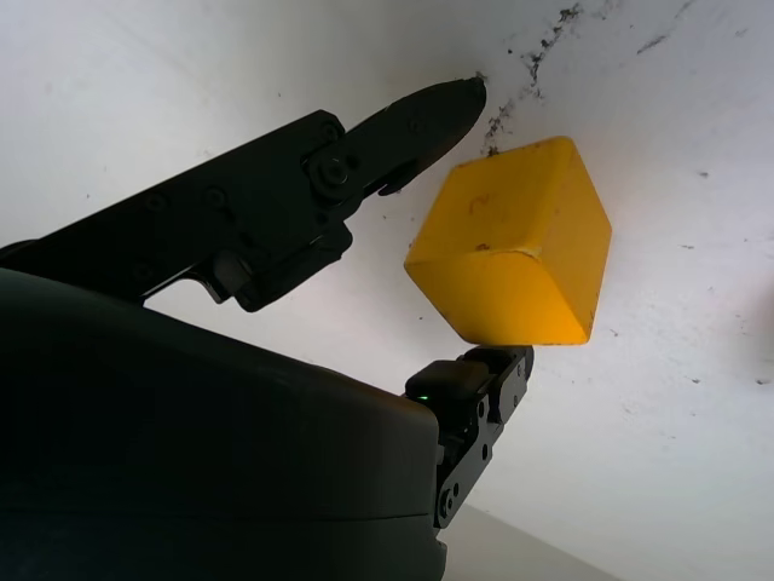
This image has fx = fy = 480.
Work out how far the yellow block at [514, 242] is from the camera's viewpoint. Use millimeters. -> roughly 128 mm
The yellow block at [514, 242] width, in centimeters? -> roughly 6.9 cm
